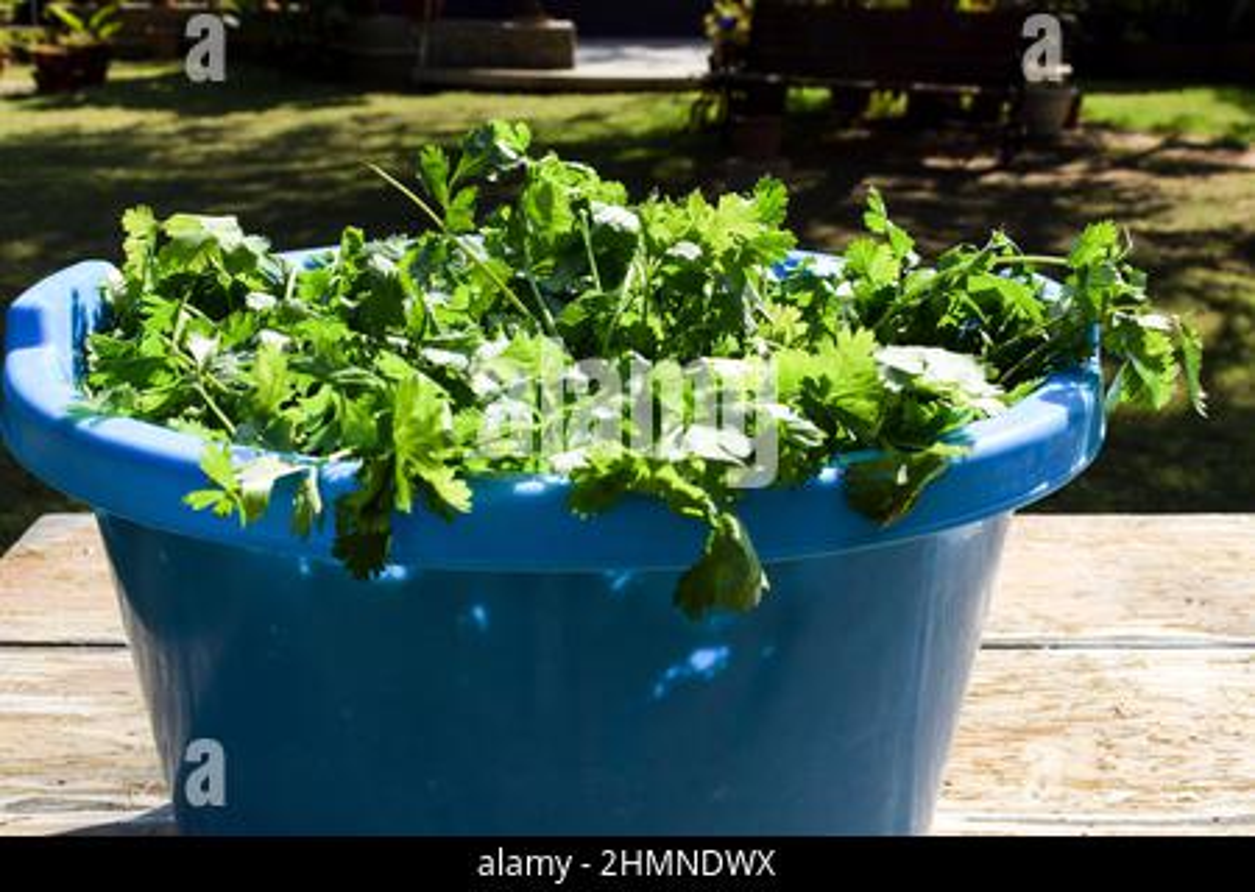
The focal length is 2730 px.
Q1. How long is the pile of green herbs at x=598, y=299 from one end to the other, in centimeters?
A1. 37.4

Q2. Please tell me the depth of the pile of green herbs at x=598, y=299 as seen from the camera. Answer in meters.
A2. 0.919

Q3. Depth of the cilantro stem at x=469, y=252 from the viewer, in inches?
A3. 37.1

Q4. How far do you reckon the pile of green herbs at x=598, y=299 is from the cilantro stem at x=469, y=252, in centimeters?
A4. 5.3

